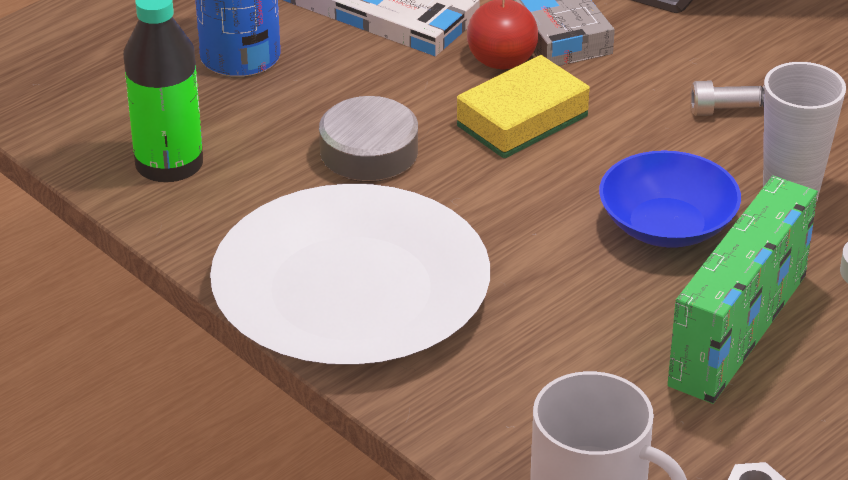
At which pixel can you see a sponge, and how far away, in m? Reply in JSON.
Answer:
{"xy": [522, 106], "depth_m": 1.882}

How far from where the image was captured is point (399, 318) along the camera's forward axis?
171.1cm

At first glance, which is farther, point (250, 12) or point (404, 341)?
point (250, 12)

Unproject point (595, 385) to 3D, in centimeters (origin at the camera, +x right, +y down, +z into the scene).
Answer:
(12.3, 10.5, 156.2)

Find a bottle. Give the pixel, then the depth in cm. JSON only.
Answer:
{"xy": [162, 95], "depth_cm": 179.6}

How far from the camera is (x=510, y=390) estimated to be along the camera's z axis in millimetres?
1653

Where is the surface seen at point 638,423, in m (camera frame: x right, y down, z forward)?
(0.154, 0.132, 1.556)

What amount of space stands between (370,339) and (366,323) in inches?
0.79

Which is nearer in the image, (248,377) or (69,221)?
(69,221)

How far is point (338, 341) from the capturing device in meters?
1.688

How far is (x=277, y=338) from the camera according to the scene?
5.499 feet

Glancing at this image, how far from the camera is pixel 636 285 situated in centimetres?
174.8

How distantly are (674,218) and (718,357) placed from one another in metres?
0.225

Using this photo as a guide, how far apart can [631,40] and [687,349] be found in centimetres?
47.9

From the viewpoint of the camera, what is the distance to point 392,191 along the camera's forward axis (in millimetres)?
1808

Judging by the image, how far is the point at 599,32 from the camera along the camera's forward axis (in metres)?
1.980

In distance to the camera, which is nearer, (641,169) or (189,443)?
(641,169)

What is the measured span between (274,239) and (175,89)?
151 mm

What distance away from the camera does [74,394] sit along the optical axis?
2633mm
